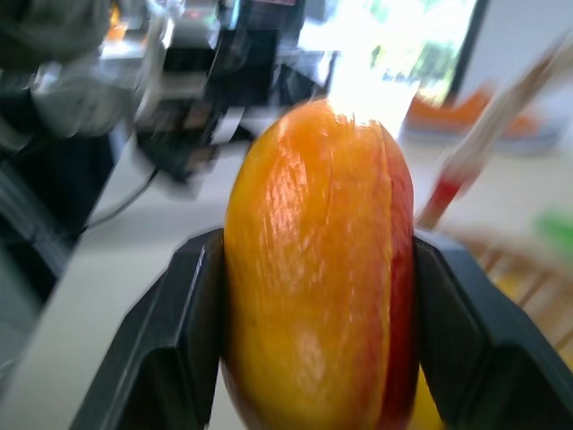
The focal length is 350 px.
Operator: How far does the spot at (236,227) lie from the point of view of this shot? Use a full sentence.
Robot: Seen from the camera, the spot at (236,227) lies at a depth of 78 mm.
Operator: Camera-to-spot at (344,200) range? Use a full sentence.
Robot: Seen from the camera, the spot at (344,200) lies at a depth of 71 mm.
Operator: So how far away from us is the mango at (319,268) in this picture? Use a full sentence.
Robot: The mango at (319,268) sits 67 mm from the camera.
